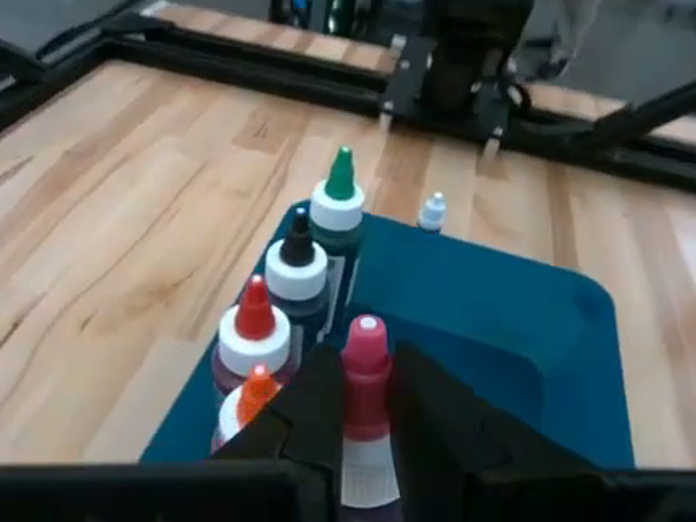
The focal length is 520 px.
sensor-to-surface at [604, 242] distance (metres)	0.439
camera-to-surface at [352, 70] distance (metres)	0.571
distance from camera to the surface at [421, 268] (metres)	0.318
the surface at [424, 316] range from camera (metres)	0.338
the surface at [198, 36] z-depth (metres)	0.586
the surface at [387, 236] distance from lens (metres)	0.311
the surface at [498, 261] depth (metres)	0.302
